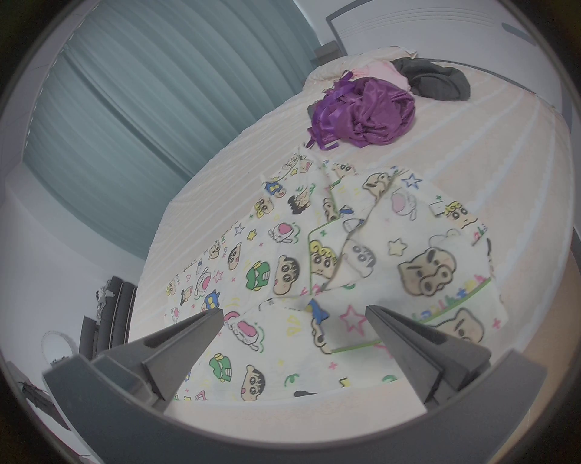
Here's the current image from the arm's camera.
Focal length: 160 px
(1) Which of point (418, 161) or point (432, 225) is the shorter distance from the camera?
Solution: point (432, 225)
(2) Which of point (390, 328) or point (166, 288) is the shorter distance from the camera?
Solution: point (390, 328)
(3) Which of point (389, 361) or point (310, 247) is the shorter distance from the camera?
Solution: point (389, 361)
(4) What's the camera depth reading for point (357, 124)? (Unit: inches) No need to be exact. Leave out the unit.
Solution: 10
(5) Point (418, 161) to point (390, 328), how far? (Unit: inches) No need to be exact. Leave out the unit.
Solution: 10
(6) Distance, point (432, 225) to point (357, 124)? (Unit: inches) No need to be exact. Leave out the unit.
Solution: 9
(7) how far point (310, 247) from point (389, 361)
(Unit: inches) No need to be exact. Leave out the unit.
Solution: 6
